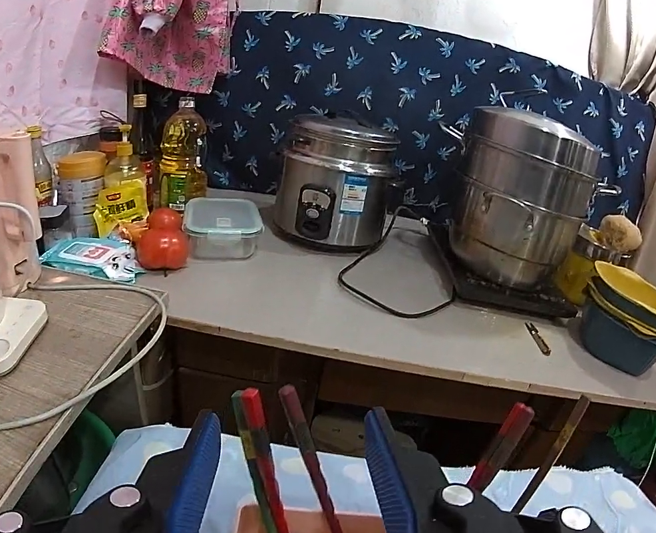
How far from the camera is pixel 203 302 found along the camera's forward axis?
0.607 metres

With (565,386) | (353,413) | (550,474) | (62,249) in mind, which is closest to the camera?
(550,474)

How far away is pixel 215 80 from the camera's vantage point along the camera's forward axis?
3.214 feet

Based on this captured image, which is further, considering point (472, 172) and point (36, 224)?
point (472, 172)

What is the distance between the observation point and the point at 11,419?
11.64 inches

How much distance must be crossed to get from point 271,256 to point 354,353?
308 mm

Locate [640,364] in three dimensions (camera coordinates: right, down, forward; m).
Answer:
(0.610, 0.165, 0.604)

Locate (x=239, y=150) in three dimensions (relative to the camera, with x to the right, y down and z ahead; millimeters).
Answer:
(-239, -324, 1086)

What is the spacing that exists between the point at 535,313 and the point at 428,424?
1.677 ft

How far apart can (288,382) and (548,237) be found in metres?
0.560

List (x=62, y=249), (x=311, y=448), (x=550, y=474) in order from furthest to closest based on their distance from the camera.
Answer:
(x=62, y=249) > (x=550, y=474) > (x=311, y=448)

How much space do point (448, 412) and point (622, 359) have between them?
36.6 cm

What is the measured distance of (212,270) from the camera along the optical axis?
0.698 m

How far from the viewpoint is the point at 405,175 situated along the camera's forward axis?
1066mm

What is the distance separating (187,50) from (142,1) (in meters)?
0.194

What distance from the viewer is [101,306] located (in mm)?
499

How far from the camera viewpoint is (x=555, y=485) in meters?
0.406

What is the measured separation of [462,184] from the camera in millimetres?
752

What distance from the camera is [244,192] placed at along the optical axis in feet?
3.745

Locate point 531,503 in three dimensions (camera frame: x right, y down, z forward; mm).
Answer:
(242, 261, 370)

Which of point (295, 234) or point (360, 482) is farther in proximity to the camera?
point (295, 234)

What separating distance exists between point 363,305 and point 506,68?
727mm

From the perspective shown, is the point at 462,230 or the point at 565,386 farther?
the point at 462,230
